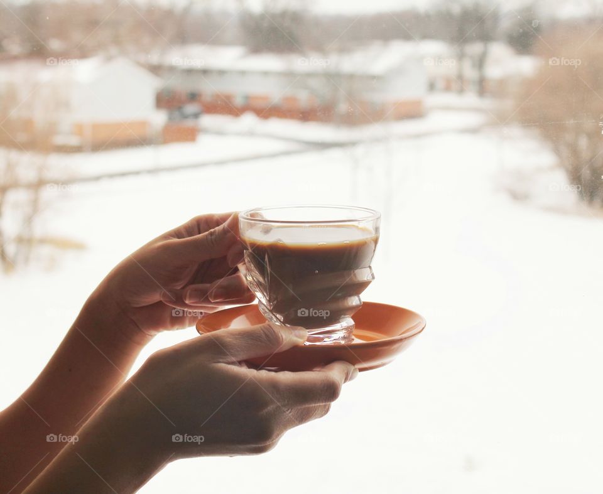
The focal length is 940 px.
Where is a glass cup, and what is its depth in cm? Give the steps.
Pixel: (310, 265)
Opposite edges: (271, 207), (352, 340)
Size in pixels = √((352 - 271)² + (340 - 207)²) = 156 px
True size ≈ 9.7 cm
Distance = focal length × true size / size in pixels = 940 × 9.7 / 156 = 58.4 cm
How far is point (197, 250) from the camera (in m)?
0.630
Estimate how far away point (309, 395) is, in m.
0.520
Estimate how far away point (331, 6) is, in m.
0.830
